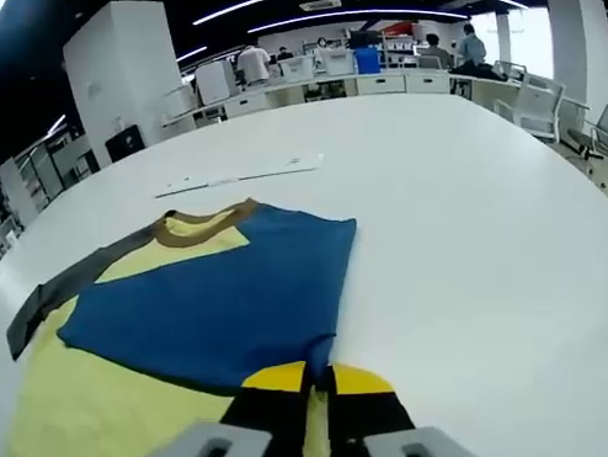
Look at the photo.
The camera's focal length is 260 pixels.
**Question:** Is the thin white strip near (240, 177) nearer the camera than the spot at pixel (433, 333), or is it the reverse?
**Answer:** the spot at pixel (433, 333)

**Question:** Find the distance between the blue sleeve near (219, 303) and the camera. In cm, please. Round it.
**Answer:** approx. 17 centimetres

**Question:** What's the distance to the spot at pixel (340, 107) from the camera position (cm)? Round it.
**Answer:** approx. 65 centimetres

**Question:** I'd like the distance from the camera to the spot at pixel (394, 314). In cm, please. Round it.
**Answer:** approx. 15 centimetres

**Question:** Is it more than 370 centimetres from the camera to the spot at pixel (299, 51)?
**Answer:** yes

